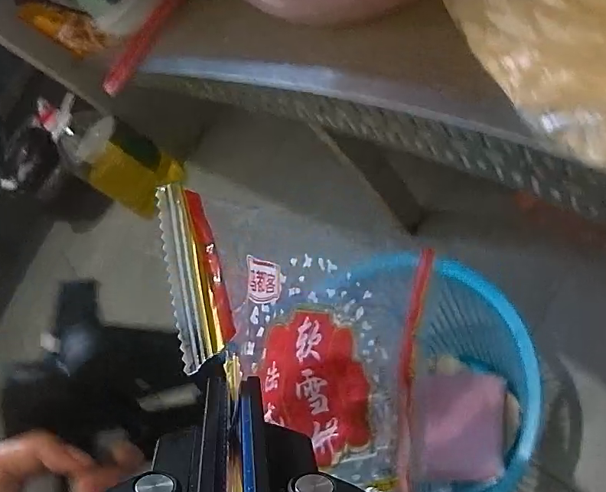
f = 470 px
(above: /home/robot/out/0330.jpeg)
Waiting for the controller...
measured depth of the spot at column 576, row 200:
17.9 cm
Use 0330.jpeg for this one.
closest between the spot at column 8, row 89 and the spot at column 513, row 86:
the spot at column 513, row 86
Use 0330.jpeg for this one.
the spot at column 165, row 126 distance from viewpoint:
102.2 cm
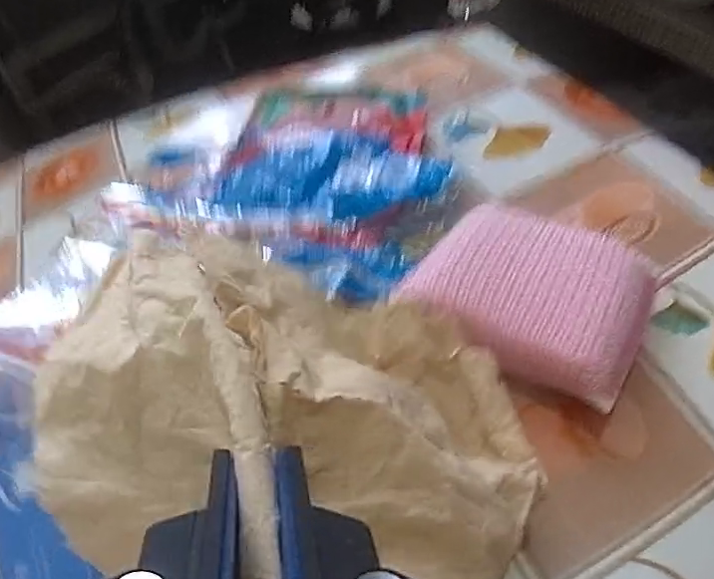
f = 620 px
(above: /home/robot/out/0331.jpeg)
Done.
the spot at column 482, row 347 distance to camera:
28.2 cm
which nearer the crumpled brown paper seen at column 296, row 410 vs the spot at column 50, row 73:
the crumpled brown paper seen at column 296, row 410
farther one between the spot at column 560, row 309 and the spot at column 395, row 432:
the spot at column 560, row 309
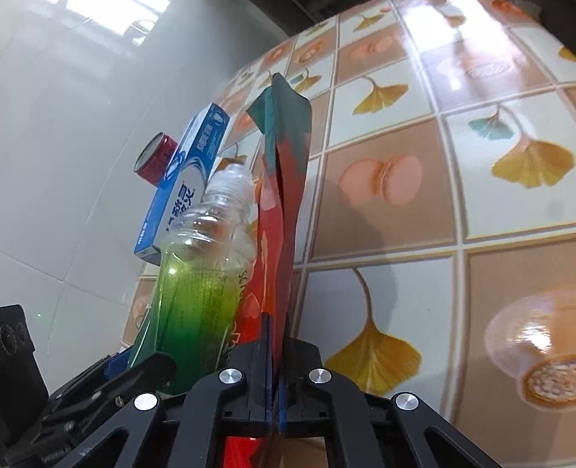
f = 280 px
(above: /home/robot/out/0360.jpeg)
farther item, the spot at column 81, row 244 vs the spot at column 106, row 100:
the spot at column 106, row 100
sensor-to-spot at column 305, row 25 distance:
112.3 cm
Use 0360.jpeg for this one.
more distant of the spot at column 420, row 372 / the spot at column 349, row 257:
the spot at column 349, row 257
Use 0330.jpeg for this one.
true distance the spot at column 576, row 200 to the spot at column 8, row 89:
147.2 cm
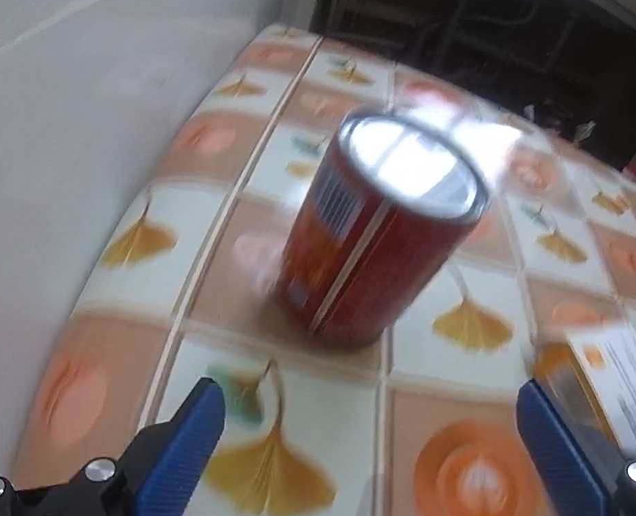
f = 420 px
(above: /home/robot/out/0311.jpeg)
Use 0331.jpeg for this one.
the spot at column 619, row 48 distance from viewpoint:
118.9 cm
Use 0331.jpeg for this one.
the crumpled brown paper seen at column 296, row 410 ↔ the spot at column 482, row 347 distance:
14.8 cm
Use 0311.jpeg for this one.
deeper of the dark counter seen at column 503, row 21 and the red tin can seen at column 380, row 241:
the dark counter
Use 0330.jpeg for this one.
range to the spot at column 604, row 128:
13.7 cm
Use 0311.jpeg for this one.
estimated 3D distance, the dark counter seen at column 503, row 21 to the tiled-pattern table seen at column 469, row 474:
143.4 cm
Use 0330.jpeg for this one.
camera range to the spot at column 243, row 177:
95.8 cm
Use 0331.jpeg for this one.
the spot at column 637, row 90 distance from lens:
121.6 cm
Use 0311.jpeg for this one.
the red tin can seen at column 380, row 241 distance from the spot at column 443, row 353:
10.2 cm
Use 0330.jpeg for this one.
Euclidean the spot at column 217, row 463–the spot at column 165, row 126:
102.9 cm
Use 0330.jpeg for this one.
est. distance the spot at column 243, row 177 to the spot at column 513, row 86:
81.9 cm
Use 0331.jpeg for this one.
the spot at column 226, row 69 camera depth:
143.6 cm
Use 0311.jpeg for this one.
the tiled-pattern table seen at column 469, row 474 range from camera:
17.4 cm
